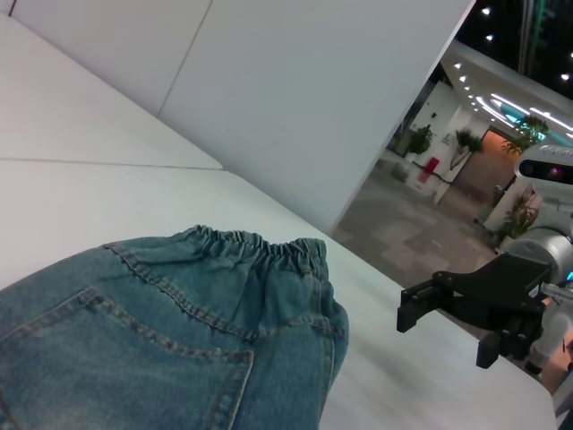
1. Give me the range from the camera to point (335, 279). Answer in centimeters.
69.7 cm
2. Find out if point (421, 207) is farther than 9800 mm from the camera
no
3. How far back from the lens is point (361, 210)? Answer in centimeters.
451.1 cm
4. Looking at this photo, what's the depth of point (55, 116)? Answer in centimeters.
70.9 cm
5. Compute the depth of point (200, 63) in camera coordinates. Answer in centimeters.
96.8 cm
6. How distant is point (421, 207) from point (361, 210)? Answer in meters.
1.770 m
